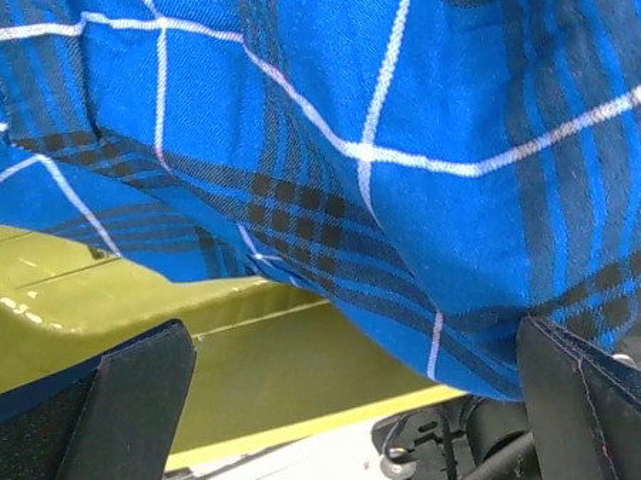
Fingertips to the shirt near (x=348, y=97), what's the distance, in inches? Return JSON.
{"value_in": 2.4}
